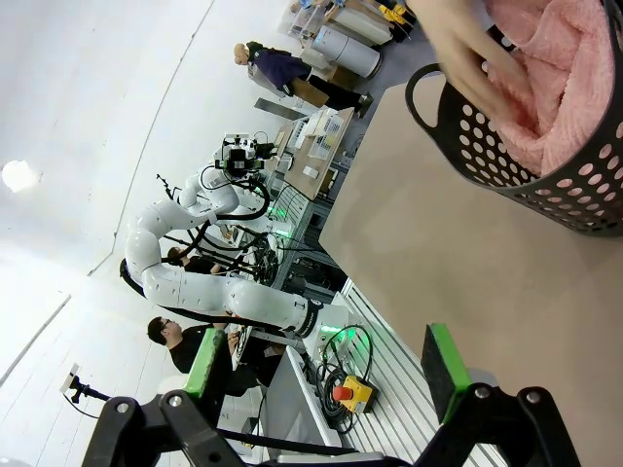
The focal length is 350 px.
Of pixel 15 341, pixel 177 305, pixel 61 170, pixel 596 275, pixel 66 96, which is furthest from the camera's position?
pixel 61 170

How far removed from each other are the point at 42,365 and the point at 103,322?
889 millimetres

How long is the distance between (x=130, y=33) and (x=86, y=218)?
6.741 feet

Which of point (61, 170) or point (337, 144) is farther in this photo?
point (61, 170)

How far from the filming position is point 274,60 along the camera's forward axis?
2945 mm

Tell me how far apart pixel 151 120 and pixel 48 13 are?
1.93 meters

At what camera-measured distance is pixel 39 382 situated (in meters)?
1.79

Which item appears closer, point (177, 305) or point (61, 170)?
point (177, 305)

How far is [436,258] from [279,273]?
5.367 ft

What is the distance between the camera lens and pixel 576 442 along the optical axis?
0.851 feet

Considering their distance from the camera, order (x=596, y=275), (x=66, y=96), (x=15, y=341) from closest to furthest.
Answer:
(x=596, y=275), (x=15, y=341), (x=66, y=96)

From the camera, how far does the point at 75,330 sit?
251.4 cm

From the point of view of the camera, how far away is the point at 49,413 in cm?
162.1

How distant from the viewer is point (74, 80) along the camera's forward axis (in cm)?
283.0

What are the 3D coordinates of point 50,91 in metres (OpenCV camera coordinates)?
(-2.816, -1.592, 2.781)

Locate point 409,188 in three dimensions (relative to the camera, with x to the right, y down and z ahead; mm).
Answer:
(226, -122, 798)

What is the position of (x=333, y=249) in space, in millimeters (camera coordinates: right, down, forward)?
(64, 29, 1088)

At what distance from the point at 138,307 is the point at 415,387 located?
130.73 inches

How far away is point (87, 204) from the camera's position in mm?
3309

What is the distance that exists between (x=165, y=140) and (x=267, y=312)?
2.98m

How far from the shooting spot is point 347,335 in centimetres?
107.6

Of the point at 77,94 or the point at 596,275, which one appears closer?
the point at 596,275

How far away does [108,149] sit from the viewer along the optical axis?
3.19 m
